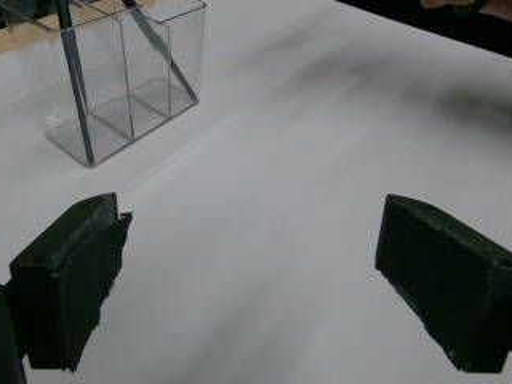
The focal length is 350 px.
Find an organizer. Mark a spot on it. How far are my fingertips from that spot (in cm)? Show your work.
Where the fingertips would meet: at (249, 215), depth ≈ 11.4 cm
Organizer: at (109, 53), depth ≈ 21.2 cm
Ahead = object depth − fingertip depth = 21.2 − 11.4 = 9.8 cm
Right of the fingertips ≈ -7.7 cm
Down from the fingertips ≈ -9.2 cm
Straight-line distance = √(ahead² + right² + down²) = √(9.8² + (-7.7)² + (-9.2)²) = 15.5 cm
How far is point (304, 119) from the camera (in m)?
0.322
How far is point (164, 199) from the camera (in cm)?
24.2
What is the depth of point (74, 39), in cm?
18.9
